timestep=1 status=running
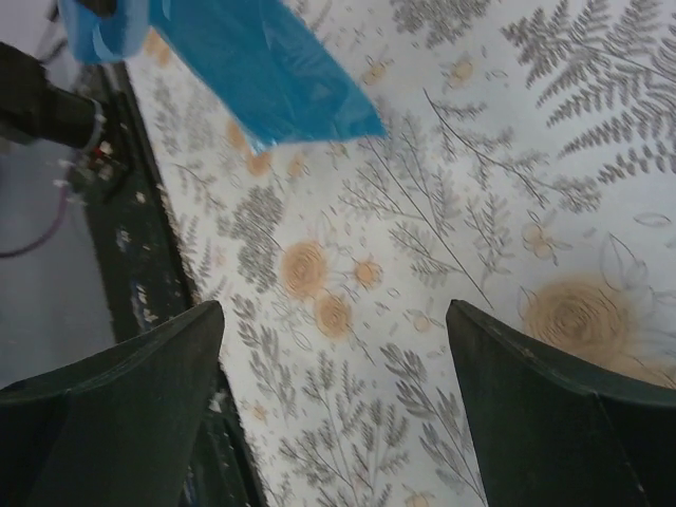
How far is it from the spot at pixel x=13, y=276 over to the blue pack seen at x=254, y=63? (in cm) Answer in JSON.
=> {"estimate_cm": 72.0}
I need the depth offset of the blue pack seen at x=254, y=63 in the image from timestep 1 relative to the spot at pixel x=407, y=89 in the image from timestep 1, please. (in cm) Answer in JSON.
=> {"estimate_cm": -13.0}
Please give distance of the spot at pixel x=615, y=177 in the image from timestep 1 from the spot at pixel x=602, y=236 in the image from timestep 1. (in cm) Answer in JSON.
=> {"estimate_cm": 2.8}
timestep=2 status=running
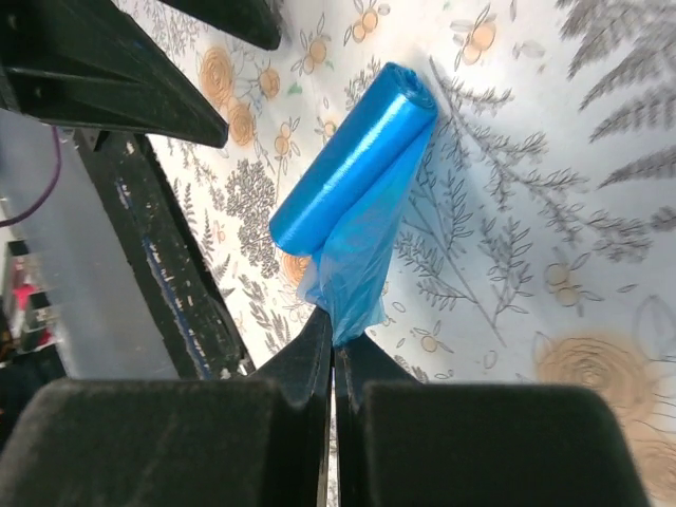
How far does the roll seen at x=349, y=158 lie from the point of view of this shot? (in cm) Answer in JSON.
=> {"estimate_cm": 19.2}
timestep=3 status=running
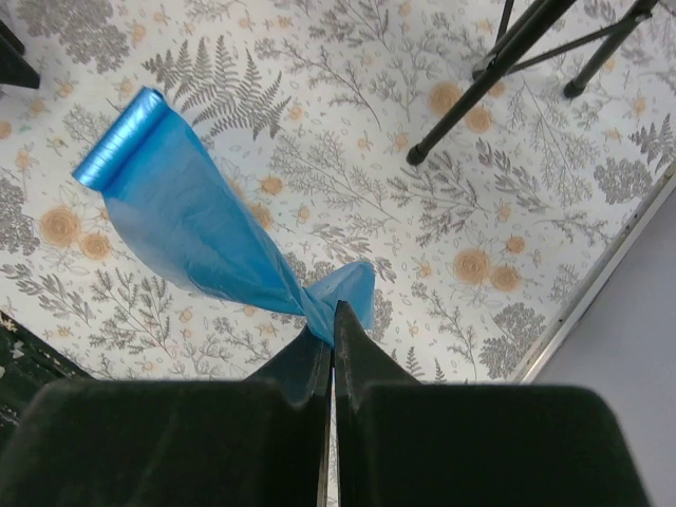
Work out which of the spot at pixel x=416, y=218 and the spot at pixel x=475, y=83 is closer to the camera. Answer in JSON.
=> {"estimate": "spot at pixel x=475, y=83"}
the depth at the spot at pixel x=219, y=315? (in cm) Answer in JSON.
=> {"estimate_cm": 44.5}
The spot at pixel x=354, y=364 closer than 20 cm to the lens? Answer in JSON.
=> {"estimate": true}
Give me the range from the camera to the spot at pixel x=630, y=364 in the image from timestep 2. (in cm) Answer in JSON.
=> {"estimate_cm": 16.4}
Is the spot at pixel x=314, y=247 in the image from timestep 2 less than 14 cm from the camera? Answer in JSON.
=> {"estimate": false}
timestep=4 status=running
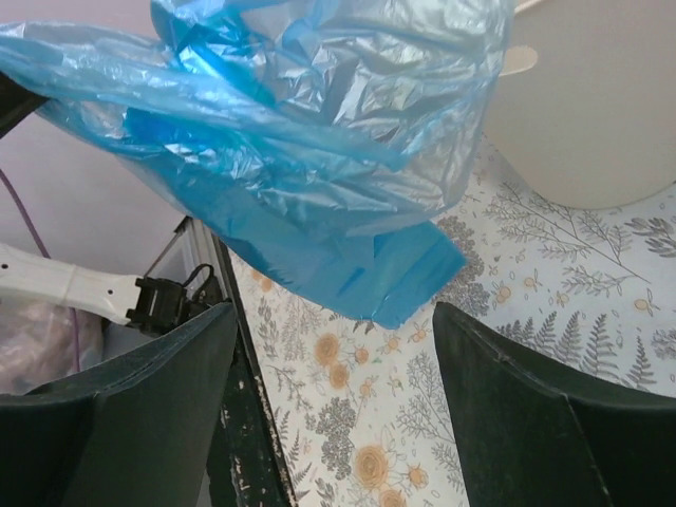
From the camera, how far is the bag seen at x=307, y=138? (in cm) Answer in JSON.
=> {"estimate_cm": 15.0}
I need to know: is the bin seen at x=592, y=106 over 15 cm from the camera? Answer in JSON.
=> {"estimate": true}
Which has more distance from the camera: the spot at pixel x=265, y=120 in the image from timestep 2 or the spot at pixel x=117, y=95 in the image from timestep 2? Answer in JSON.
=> {"estimate": "spot at pixel x=265, y=120 in the image from timestep 2"}
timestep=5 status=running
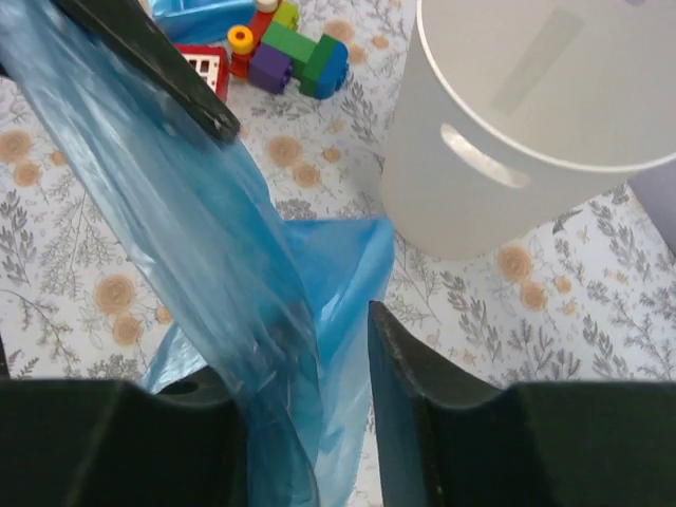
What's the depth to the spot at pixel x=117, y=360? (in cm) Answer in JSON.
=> {"estimate_cm": 40.7}
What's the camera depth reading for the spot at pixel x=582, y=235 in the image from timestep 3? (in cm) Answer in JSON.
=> {"estimate_cm": 46.1}
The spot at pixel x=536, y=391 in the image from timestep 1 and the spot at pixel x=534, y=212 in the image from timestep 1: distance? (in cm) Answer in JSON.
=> {"estimate_cm": 14.7}
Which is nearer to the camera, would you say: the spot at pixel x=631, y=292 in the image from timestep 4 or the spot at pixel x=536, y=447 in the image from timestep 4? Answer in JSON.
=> {"estimate": "spot at pixel x=536, y=447 in the image from timestep 4"}
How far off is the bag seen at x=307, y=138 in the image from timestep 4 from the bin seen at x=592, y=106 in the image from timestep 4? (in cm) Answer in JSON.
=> {"estimate_cm": 19.6}
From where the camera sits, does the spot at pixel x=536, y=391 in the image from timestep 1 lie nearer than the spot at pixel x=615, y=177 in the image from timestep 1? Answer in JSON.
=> {"estimate": true}
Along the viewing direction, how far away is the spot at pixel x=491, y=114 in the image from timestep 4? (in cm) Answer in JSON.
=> {"estimate_cm": 27.8}
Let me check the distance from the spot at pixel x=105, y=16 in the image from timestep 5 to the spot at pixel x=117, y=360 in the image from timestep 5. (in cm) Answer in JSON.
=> {"estimate_cm": 40.3}
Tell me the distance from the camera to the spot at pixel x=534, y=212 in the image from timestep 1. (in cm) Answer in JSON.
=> {"estimate_cm": 21.0}
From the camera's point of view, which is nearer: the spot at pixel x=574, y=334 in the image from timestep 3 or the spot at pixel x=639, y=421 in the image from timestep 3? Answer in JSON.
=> {"estimate": "spot at pixel x=639, y=421 in the image from timestep 3"}
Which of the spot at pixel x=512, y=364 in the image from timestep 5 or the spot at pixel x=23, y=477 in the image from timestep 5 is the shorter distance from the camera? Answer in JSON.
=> {"estimate": "spot at pixel x=23, y=477 in the image from timestep 5"}
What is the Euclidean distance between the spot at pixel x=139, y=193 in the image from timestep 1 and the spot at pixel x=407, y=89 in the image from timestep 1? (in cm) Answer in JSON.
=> {"estimate_cm": 32.4}
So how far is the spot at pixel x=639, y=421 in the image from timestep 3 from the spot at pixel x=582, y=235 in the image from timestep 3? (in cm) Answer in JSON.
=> {"estimate_cm": 19.9}
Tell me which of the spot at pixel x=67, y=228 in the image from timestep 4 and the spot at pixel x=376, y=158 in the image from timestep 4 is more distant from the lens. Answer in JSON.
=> {"estimate": "spot at pixel x=67, y=228 in the image from timestep 4"}
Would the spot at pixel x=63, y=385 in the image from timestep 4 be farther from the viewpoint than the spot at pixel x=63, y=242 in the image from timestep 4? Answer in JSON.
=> {"estimate": false}
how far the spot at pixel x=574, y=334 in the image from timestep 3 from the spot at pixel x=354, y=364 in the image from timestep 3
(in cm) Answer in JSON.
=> {"estimate_cm": 48.2}
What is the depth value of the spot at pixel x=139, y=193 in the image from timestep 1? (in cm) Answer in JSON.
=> {"estimate_cm": 45.1}
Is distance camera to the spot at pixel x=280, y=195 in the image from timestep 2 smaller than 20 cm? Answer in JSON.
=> {"estimate": false}
